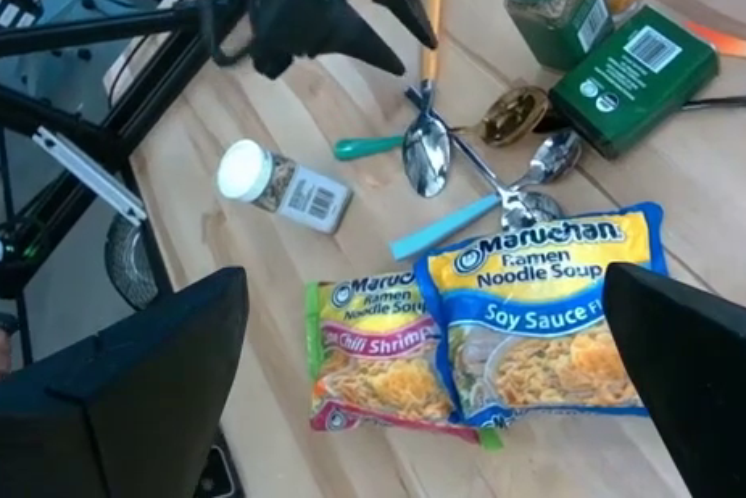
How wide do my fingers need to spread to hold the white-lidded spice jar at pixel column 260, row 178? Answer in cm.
4.2 cm
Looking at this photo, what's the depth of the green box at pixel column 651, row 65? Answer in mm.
312 mm
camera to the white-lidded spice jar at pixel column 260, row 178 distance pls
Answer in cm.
36.6 cm
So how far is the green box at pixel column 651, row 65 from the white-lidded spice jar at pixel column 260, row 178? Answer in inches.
10.3 in
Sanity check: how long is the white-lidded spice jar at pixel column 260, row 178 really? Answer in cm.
10.7 cm
